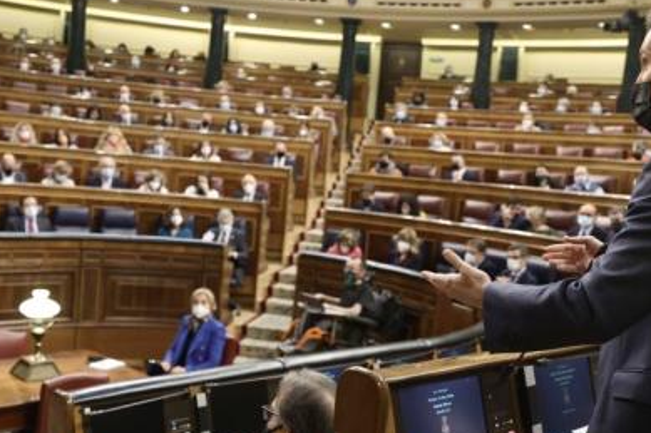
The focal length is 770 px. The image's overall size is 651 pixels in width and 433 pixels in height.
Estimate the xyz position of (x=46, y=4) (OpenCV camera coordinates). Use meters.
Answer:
(-5.96, -4.52, 16.46)

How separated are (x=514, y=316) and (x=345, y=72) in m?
13.2

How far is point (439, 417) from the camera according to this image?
164 cm

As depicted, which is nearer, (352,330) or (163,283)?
(352,330)

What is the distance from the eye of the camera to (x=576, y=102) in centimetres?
1225

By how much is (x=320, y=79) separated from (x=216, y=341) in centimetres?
1116

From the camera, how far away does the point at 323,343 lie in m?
5.08

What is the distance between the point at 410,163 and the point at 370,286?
4498 millimetres

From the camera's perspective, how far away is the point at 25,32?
15.7m

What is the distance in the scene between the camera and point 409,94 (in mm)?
14034

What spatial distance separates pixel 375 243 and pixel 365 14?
281 inches

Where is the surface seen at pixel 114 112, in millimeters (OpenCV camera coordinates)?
(-2874, -1408, 10479)

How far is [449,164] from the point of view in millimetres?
9345

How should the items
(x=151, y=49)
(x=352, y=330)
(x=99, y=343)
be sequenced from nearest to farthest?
1. (x=352, y=330)
2. (x=99, y=343)
3. (x=151, y=49)

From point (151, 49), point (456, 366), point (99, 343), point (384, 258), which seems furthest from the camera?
point (151, 49)

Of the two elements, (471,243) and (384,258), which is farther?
(384,258)

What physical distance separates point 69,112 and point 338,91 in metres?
5.41

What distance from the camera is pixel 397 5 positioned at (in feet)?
43.7

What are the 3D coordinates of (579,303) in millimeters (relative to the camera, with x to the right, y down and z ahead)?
(351, 121, 1064)

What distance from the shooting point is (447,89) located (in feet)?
47.7

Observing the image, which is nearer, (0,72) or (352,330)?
(352,330)

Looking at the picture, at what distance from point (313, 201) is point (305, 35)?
828 centimetres

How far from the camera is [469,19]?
42.9ft
